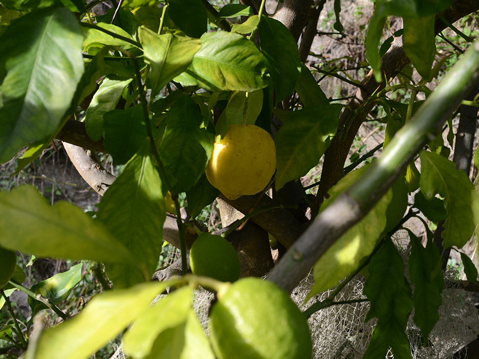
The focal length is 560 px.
How long is the shaded leaf @ 135,218 please?
Answer:
4.1 inches
Give the depth of the green leaf @ 23,86 relative to the camera.
Answer:
14.5 inches
Let's figure out how wide the yellow ripe lemon @ 242,161 is.
Answer:
2.5 inches
Which is farther away in this picture, the shaded leaf @ 135,218 or the yellow ripe lemon @ 242,161?
Answer:
the yellow ripe lemon
Q: distance between the yellow ripe lemon @ 242,161 and the green leaf @ 23,86?
Answer:
8.9 inches
